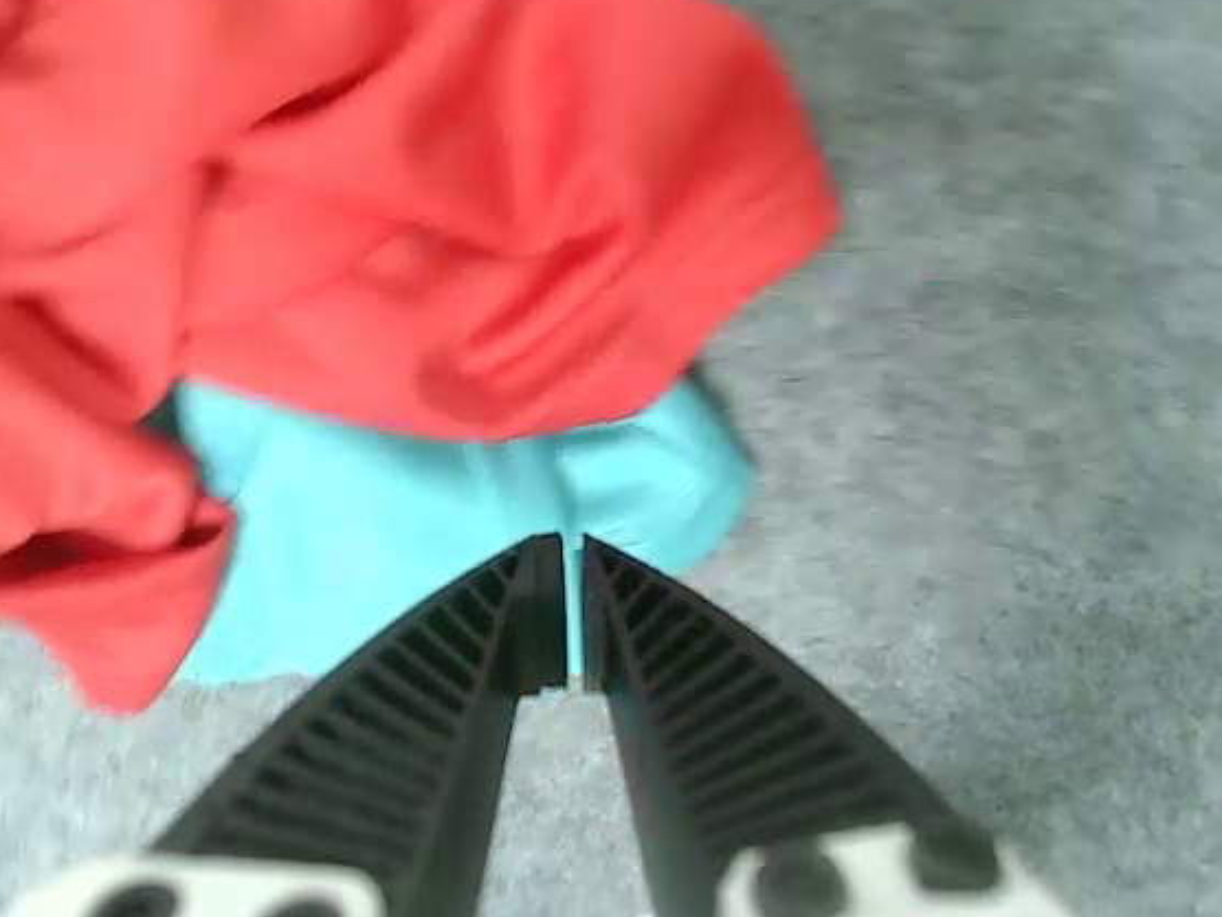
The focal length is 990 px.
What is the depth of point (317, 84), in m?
0.17
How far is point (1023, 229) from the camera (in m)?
0.23
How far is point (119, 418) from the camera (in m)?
0.18
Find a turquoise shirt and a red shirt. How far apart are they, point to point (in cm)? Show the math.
Turquoise shirt: pixel (407, 526), depth: about 21.5 cm
Red shirt: pixel (363, 194), depth: about 17.3 cm
Offset in the image plane: about 6.4 cm
Depth offset = 21.5 - 17.3 = 4.2 cm
Straight-line distance = sqrt(offset in the image plane^2 + depth offset^2) = sqrt(6.4^2 + 4.2^2) = 7.7 cm
